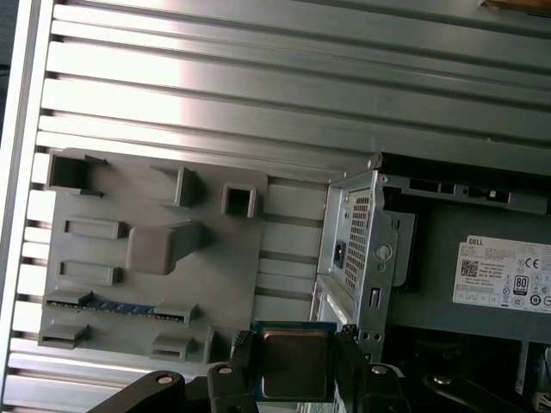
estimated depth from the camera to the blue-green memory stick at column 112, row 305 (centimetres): 34.7
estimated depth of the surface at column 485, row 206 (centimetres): 20.3
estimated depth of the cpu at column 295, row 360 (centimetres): 15.3
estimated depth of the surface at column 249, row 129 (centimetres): 36.5
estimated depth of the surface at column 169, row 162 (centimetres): 35.9
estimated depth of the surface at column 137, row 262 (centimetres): 21.8
